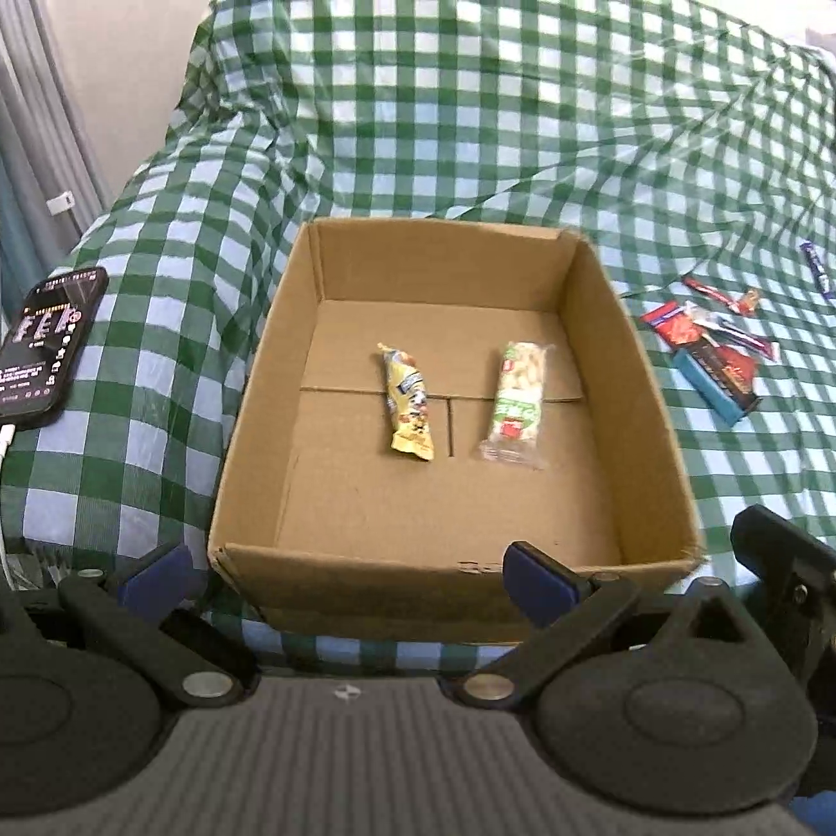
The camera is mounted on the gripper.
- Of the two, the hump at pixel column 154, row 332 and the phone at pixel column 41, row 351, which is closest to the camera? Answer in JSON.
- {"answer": "phone"}
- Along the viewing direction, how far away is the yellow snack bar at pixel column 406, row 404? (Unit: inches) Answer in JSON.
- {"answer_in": 14.9}
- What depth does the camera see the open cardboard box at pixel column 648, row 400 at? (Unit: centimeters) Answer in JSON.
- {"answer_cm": 27.6}
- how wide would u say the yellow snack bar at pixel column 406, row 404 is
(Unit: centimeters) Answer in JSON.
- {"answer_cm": 3.3}
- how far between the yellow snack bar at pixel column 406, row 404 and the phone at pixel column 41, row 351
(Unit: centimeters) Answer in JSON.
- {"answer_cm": 27.8}
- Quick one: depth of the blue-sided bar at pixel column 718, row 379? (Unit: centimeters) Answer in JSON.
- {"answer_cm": 40.0}
